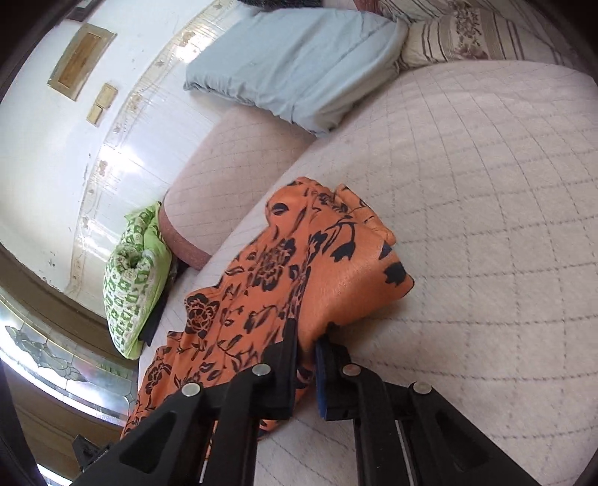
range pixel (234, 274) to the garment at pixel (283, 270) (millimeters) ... 130
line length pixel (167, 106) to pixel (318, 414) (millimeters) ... 970
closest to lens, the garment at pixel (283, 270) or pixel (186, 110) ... garment at pixel (283, 270)
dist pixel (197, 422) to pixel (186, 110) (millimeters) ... 926
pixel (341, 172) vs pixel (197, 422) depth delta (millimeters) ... 257
